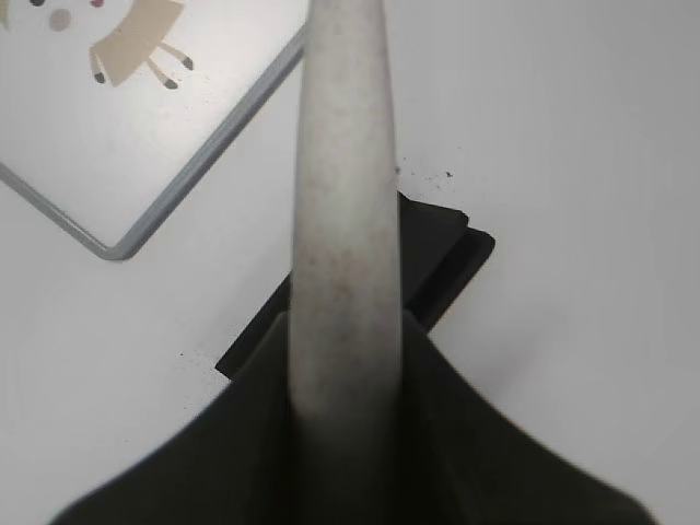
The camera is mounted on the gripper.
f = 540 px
Question: What's the z-distance of pixel (x=541, y=478) from the camera?
1. 36mm
2. 184mm
3. 62mm
4. 107mm
Answer: 3

Question: I need to know which of pixel (x=313, y=389) and pixel (x=54, y=133) is farther from the camera.
1. pixel (x=313, y=389)
2. pixel (x=54, y=133)
Answer: 2

Question: is the camera less than 100mm away from pixel (x=214, y=184)
1. No
2. Yes
Answer: 1

Question: What is the depth value of pixel (x=53, y=133)?
1. 206mm
2. 309mm
3. 463mm
Answer: 2

Question: Pixel (x=129, y=341): less than 190mm from camera?
1. Yes
2. No
Answer: 2

Question: Find the real distance, not the image one, between pixel (x=541, y=478) and pixel (x=313, y=389).
1. 23mm
2. 38mm
Answer: 2

Question: What's the distance to pixel (x=213, y=33) from the camera position?
1. 518mm
2. 309mm
Answer: 2

Question: What is the true 3D distance from pixel (x=54, y=133) to pixel (x=213, y=33)?
1. 108mm
2. 59mm
3. 32mm
4. 198mm
Answer: 1

